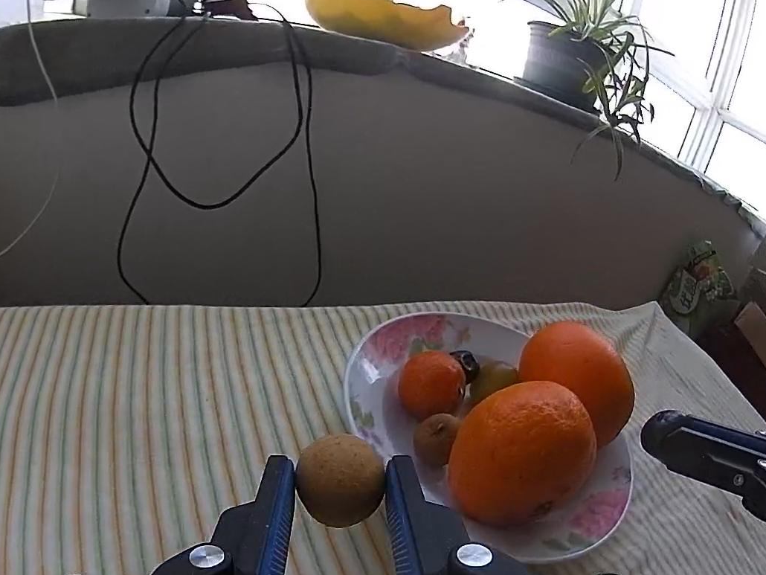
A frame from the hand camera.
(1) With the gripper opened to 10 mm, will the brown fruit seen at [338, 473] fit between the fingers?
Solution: no
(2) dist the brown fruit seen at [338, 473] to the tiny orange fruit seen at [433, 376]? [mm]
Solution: roughly 134 mm
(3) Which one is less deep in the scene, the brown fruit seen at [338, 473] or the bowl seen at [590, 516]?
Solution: the brown fruit
